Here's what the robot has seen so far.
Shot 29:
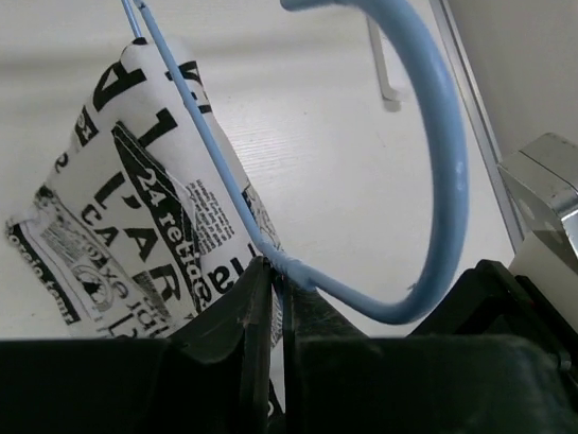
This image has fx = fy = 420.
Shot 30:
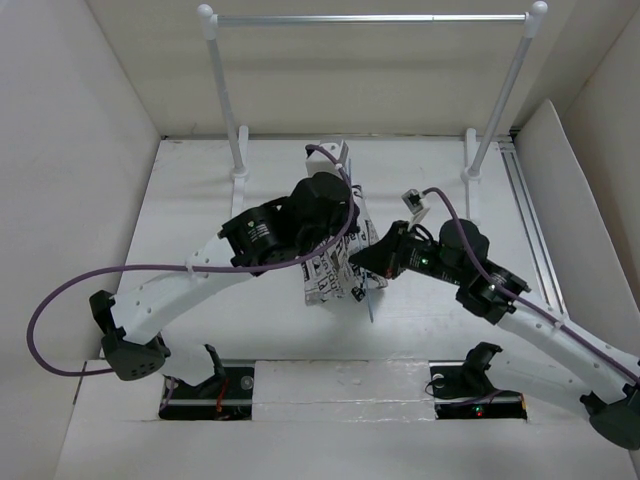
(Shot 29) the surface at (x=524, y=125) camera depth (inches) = 26
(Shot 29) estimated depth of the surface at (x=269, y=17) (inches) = 22
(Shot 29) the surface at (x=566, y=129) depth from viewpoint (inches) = 24
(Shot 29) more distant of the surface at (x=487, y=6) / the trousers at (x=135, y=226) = surface at (x=487, y=6)
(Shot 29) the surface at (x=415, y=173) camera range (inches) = 24
